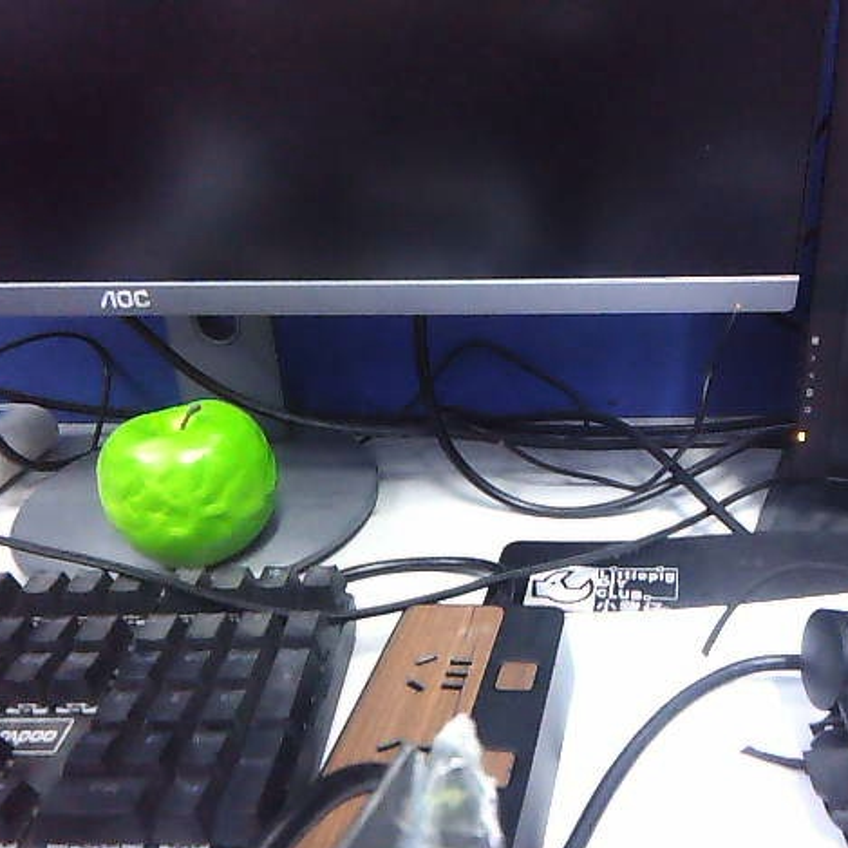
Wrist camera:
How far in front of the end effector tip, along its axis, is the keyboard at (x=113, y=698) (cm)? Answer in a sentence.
Projected onto the approach axis, the distance from the fingertips to the keyboard at (x=113, y=698) comes to 13.6 centimeters.
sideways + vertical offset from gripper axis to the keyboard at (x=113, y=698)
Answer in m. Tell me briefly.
Shift 0.132 meters left and 0.153 meters down.
